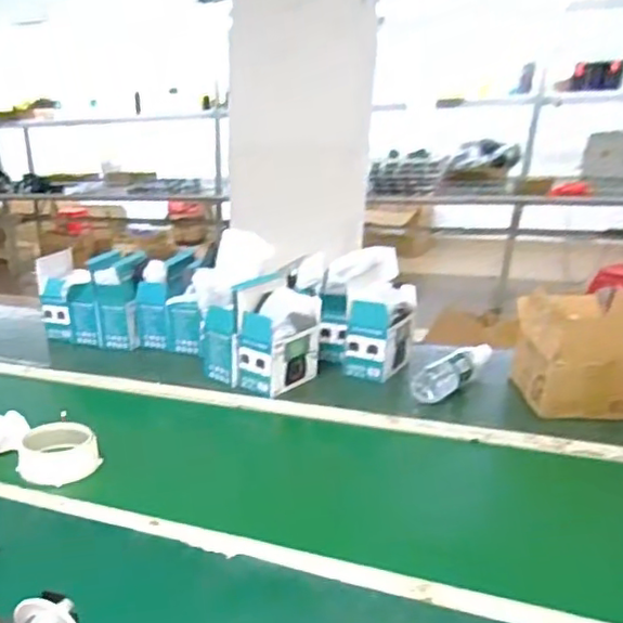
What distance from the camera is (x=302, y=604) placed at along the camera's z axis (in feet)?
2.148

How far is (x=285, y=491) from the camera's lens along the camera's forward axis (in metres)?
1.348

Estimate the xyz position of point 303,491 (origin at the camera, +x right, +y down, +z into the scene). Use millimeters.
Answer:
(-23, 390, 1337)

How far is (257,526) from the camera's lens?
4.210 ft

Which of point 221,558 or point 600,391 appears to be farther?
point 600,391

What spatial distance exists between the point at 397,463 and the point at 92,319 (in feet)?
2.554

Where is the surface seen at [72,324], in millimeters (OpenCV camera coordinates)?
(-596, 36, 1525)

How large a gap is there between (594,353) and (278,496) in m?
0.630

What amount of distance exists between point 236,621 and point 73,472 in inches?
16.93

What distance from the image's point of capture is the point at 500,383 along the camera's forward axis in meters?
1.425

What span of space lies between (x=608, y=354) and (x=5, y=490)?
3.367 feet

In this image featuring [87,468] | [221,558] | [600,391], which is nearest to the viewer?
[221,558]

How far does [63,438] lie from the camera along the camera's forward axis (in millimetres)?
944

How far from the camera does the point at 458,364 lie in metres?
1.285

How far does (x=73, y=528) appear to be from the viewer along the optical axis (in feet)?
2.507

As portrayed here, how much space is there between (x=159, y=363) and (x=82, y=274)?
0.274 m

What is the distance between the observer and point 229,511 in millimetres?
1313

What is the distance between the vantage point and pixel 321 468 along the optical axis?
53.81 inches

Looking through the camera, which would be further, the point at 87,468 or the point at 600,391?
the point at 600,391

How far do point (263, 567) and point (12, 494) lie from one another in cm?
41.3

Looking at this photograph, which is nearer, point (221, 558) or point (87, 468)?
point (221, 558)

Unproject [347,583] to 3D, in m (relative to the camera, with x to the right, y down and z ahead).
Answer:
(0.039, 0.310, 0.696)

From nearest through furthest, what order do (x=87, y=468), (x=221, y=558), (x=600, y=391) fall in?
(x=221, y=558)
(x=87, y=468)
(x=600, y=391)
